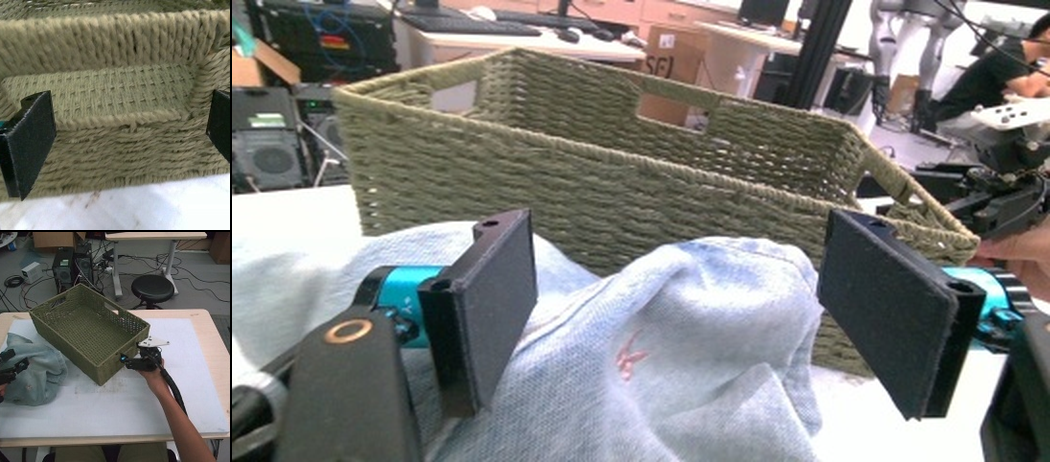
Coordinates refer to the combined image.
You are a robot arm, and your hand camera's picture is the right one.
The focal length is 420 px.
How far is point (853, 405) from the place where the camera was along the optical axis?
27.2cm

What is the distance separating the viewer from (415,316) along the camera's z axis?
0.07m

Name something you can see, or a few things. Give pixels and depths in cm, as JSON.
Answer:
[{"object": "cloth", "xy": [685, 346], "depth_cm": 15.3}]

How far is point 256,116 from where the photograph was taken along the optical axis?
115.7 centimetres

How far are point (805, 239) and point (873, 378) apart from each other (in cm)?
12.7

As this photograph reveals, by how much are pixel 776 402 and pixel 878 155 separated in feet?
0.98

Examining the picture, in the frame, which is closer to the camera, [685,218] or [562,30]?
[685,218]

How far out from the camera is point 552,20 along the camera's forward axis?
5.873 feet

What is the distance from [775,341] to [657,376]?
5.0 centimetres

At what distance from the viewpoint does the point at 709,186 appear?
0.806 ft

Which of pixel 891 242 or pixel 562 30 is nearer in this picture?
pixel 891 242

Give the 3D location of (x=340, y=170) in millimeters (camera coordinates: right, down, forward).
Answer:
(-979, -197, 1354)

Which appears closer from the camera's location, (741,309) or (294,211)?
(741,309)

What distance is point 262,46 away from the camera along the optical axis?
6.260 ft

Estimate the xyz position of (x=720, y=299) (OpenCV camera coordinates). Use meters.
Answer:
(0.030, 0.026, 0.158)

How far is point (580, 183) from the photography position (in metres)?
0.26

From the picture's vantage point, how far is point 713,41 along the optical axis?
8.969ft

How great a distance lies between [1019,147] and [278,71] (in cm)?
253.6
